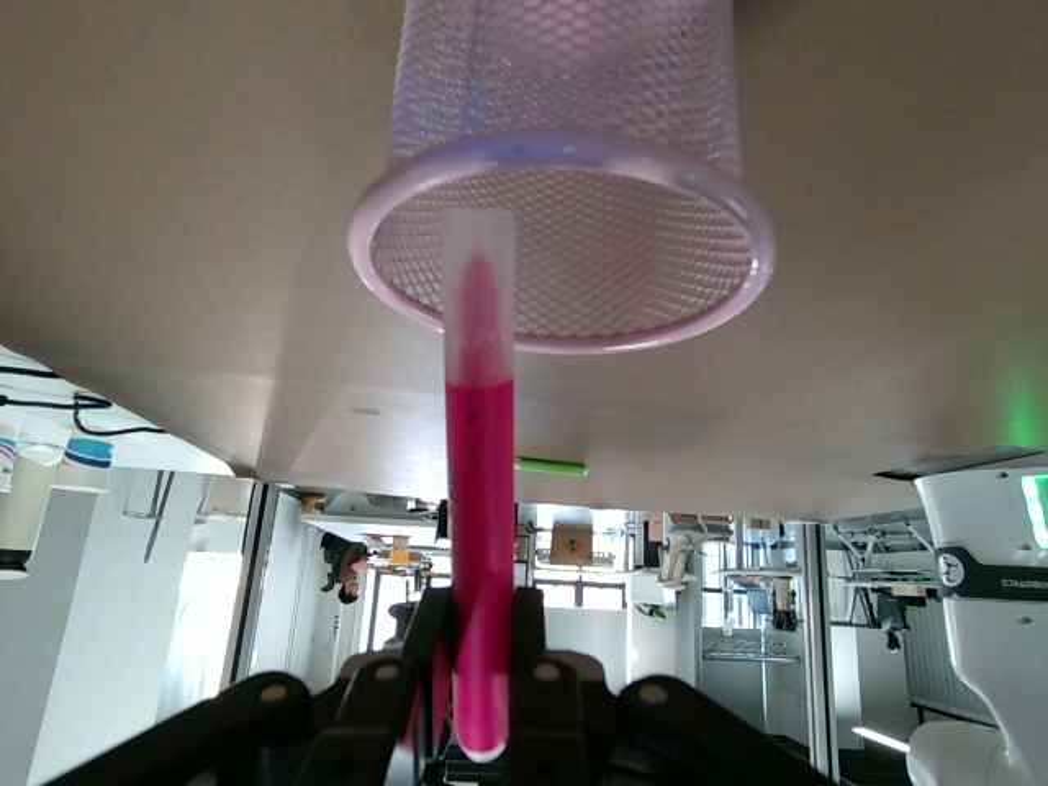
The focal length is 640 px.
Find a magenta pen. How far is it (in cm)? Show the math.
Pixel: (477, 426)
Edges: (450, 484), (515, 486)
Size in the image = sqrt((515 - 450)^2 + (486 - 484)^2) = 65 px
Actual size: about 1.4 cm
Depth = focal length * actual size / size in the image = 640 * 1.4 / 65 = 13.8 cm
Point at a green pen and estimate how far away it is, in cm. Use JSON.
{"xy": [549, 467], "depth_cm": 86.7}
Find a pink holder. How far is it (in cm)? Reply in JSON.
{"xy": [573, 72], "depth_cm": 11.2}
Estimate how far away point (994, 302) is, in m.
0.320
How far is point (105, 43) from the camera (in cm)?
19.3
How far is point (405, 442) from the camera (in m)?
0.804
